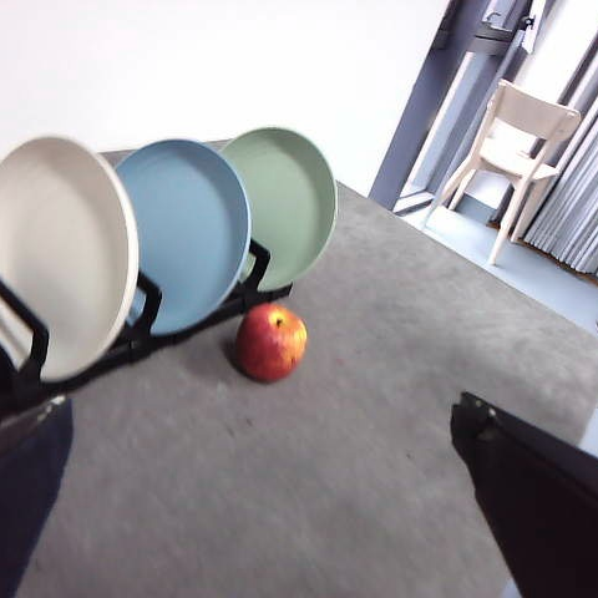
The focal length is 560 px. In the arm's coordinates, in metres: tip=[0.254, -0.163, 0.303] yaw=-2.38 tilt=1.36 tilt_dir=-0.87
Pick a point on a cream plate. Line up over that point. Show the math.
Cream plate: at (51, 257)
Where the gripper would land: below the picture
Error right in the picture ≈ -0.149 m
Error up in the picture ≈ 0.360 m
Picture right, in the arm's axes = (cos(yaw), sin(yaw)) = (cos(-2.38), sin(-2.38)) = (-0.724, -0.690)
Picture up, in the arm's axes = (-sin(yaw), cos(yaw)) = (0.690, -0.724)
Move = error right × picture right + error up × picture up = -0.149 × (-0.724, -0.690) + 0.360 × (0.690, -0.724) = (0.356, -0.158) m
Target = tip + move = (0.254, -0.163) + (0.356, -0.158) = (0.610, -0.321) m
Length of the move = √(0.356² + (-0.158)²) = 0.389 m
Already lined up (within 0.02 m)? 0.389 ≥ 0.02, so no
